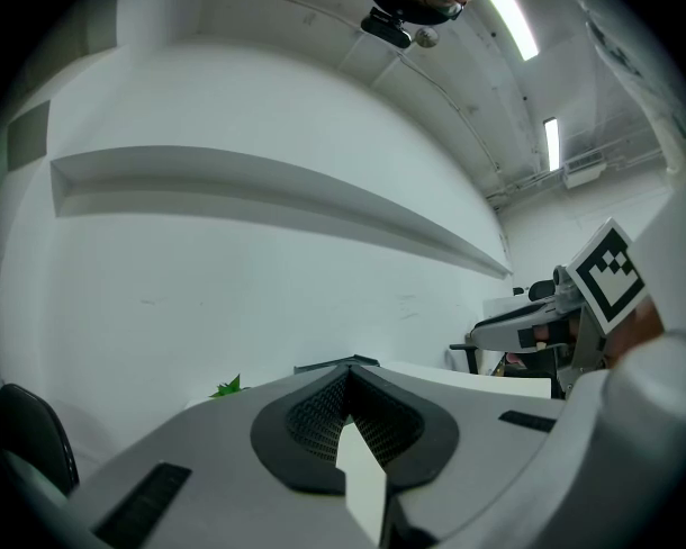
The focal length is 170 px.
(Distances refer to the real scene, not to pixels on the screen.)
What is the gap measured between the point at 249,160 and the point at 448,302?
1.406 metres

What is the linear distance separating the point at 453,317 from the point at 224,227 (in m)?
1.481

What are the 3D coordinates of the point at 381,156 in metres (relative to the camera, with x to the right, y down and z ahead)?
(0.214, -0.663, 0.835)

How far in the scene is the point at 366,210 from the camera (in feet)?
2.715

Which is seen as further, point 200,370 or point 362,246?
point 362,246

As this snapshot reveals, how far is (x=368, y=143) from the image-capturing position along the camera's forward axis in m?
0.806

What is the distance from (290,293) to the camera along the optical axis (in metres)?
0.584

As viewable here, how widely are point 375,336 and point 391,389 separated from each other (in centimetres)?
69.4

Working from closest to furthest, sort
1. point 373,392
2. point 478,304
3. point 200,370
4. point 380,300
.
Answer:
point 373,392, point 200,370, point 380,300, point 478,304

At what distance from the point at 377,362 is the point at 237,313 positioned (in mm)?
480

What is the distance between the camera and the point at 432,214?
961mm

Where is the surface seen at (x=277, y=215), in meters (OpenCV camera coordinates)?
(-0.258, -0.233, 0.627)

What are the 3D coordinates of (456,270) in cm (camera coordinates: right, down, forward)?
(99.3, -4.0, 132.4)

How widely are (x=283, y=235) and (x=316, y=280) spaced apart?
0.700 ft

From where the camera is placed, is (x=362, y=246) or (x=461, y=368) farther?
(x=461, y=368)

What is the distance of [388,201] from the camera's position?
2.479 feet

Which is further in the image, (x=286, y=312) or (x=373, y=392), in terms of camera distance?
(x=286, y=312)

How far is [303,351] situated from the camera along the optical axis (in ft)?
1.810

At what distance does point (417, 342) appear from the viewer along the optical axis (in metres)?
0.857

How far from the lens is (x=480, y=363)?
1.237 metres

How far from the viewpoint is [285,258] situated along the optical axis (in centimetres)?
60.5

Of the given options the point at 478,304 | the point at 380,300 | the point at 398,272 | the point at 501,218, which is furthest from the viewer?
the point at 501,218

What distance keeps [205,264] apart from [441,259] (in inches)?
56.29
